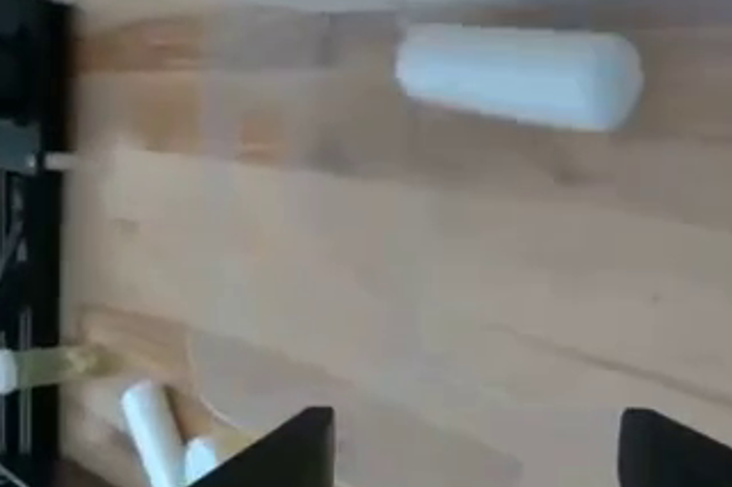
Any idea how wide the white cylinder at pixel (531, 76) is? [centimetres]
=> 2.5 cm.
